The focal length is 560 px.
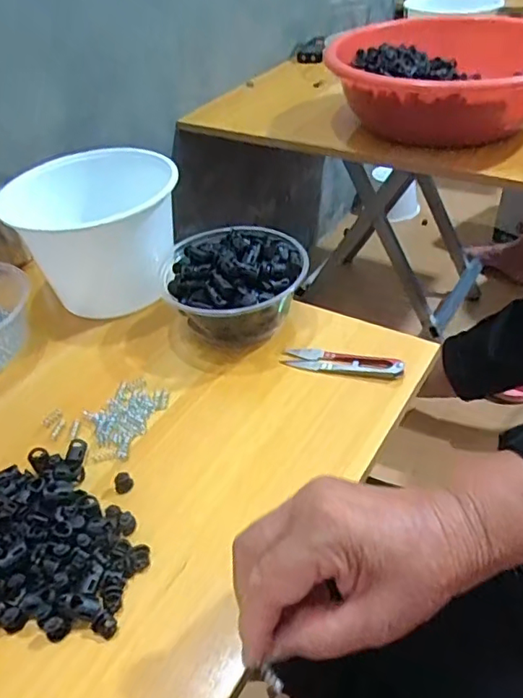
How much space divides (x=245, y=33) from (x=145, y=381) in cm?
87.7

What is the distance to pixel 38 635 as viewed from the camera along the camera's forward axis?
0.331 metres

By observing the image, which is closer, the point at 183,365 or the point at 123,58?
the point at 183,365

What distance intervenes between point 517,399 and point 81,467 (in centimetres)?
94.0

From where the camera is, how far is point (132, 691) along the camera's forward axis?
30.1cm

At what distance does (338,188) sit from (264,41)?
0.541 meters

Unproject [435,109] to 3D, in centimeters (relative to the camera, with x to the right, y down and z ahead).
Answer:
(22.5, -31.0, 72.4)

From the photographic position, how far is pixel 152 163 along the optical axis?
0.551 m

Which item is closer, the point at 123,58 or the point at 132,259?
the point at 132,259

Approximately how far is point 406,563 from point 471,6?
1035 mm

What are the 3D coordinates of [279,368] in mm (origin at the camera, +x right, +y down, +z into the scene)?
(16, 17, 483)

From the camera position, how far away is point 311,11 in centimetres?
109.9

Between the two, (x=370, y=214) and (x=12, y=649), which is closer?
(x=12, y=649)

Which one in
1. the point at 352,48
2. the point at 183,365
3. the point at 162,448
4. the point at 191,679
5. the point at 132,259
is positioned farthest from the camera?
the point at 352,48

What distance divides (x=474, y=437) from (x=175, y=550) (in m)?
0.840

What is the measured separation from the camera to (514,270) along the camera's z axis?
1382 millimetres

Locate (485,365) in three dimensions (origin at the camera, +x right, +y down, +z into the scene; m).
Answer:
(0.346, 0.025, 0.866)

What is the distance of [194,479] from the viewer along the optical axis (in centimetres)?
40.2

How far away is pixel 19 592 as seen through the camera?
0.341 meters

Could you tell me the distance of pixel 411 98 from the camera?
712mm

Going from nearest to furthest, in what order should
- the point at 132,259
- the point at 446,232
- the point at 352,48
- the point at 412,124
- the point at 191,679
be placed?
the point at 191,679
the point at 132,259
the point at 412,124
the point at 352,48
the point at 446,232

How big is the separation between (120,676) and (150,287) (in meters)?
0.354

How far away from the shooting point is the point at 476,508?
10.83 inches
